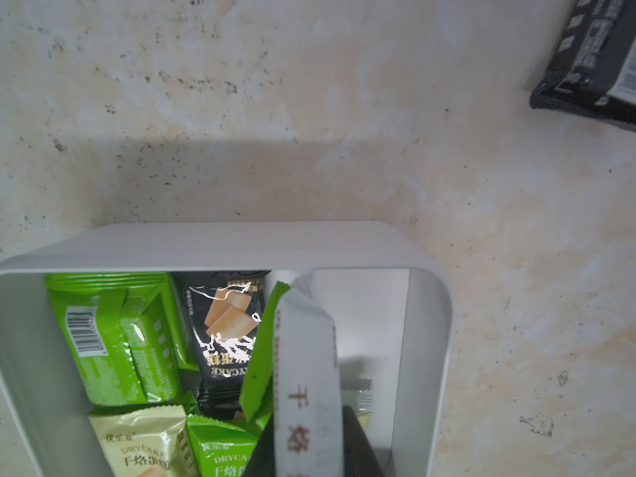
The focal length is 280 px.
The point at (587,246) has a depth from the camera of 160 mm.
From the viewpoint of this photo, the point at (375,67) is 134 mm away.
The distance from the camera to the point at (250,320) is 149 mm.
From the viewpoint of this photo, the point at (298,117) is 139 mm away.
The camera is separated from the point at (14,253) by 156 mm.
Measured from the camera, the point at (222,320) is 149 mm away.
